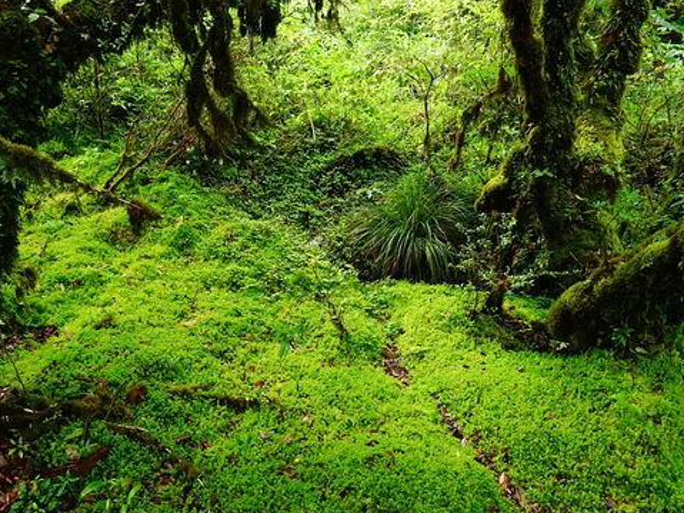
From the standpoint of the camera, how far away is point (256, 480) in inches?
124

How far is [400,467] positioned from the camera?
10.9 feet

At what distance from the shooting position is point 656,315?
4019 mm

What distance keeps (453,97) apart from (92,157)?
6.97 metres

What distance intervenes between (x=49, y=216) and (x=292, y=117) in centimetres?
494

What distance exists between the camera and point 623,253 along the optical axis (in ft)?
13.6

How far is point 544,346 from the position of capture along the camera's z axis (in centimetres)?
464

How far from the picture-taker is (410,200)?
6.85m

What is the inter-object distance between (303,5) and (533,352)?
38.3ft

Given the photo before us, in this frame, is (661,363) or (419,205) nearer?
(661,363)

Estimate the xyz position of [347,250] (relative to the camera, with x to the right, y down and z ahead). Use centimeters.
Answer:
(8, -9, 669)

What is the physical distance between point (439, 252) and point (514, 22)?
2998mm

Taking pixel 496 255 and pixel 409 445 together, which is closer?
pixel 409 445

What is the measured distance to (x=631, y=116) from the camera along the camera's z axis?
794 centimetres

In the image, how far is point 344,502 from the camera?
3.06m

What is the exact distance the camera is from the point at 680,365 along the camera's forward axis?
4160mm

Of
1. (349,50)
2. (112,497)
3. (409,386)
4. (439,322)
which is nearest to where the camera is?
(112,497)

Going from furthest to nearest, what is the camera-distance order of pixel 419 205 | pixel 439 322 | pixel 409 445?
pixel 419 205 > pixel 439 322 > pixel 409 445

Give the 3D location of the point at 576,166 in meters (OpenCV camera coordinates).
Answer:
(2.63, -1.01, 5.11)

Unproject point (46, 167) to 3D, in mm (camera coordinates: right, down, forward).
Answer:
(-1539, -461, 2280)

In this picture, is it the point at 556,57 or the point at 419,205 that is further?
the point at 419,205

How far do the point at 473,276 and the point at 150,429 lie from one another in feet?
13.7

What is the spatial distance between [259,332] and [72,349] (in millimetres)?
1724
